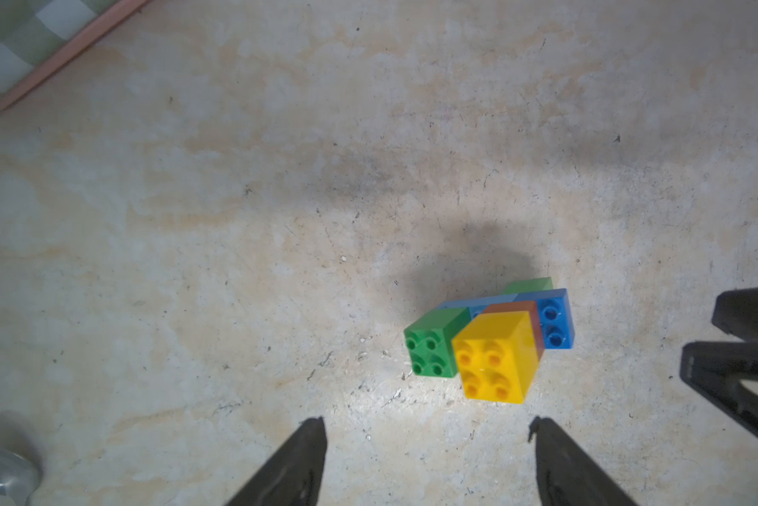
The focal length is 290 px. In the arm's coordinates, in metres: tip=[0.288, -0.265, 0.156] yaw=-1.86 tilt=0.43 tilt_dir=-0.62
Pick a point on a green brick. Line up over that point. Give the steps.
Green brick: pixel (429, 335)
Going straight down, the gripper lands at: (394, 318)
Error right in the image: about 0.015 m
Error up in the image: about 0.008 m (measured parallel to the ground, though from here the point appears below the landing spot)
Image right, in the arm's axes = (cos(yaw), sin(yaw)) = (cos(-1.86), sin(-1.86)) = (-0.285, -0.958)
Image up, in the arm's axes = (-sin(yaw), cos(yaw)) = (0.958, -0.285)
Move = error right * image right + error up * image up = 0.015 * (-0.285, -0.958) + 0.008 * (0.958, -0.285) = (0.003, -0.017) m
Goal = tip + move = (0.288, -0.265) + (0.003, -0.017) = (0.291, -0.282) m
Distance to move = sqrt(0.003^2 + (-0.017)^2) = 0.017 m
Lined up to begin with (within 0.02 m)? 0.017 < 0.02, so yes
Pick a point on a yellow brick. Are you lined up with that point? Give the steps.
Yellow brick: pixel (494, 347)
Going straight down, the gripper lands at: (394, 318)
Error right in the image: about 0.040 m
Error up in the image: about 0.012 m (measured parallel to the ground, though from here the point appears below the landing spot)
Image right, in the arm's axes = (cos(yaw), sin(yaw)) = (cos(-1.86), sin(-1.86)) = (-0.285, -0.958)
Image up, in the arm's axes = (-sin(yaw), cos(yaw)) = (0.958, -0.285)
Move = error right * image right + error up * image up = 0.040 * (-0.285, -0.958) + 0.012 * (0.958, -0.285) = (0.000, -0.042) m
Goal = tip + move = (0.288, -0.265) + (0.000, -0.042) = (0.288, -0.307) m
Distance to move = sqrt(0.000^2 + (-0.042)^2) = 0.042 m
Lined up (within 0.02 m)? 0.042 >= 0.02, so no
